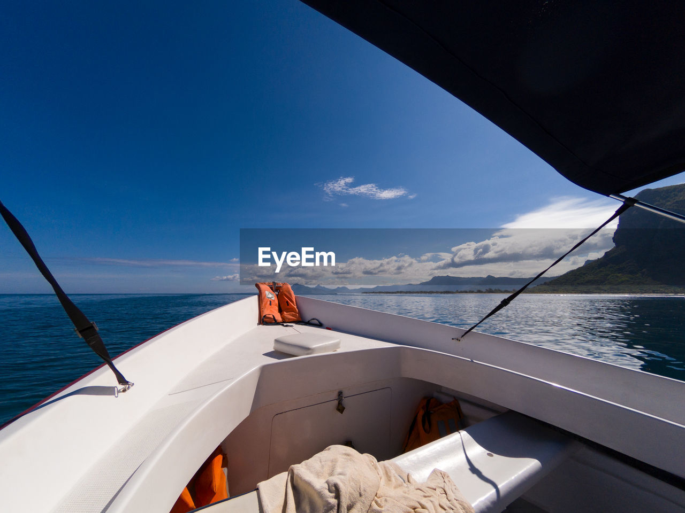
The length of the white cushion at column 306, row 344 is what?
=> The length of the white cushion at column 306, row 344 is about 0.33m.
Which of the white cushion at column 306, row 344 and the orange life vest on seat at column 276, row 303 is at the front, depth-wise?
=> Of the white cushion at column 306, row 344 and the orange life vest on seat at column 276, row 303, the shallower in depth is the white cushion.
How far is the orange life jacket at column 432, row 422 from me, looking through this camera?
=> The photo places the orange life jacket at column 432, row 422 at a depth of 1.64m.
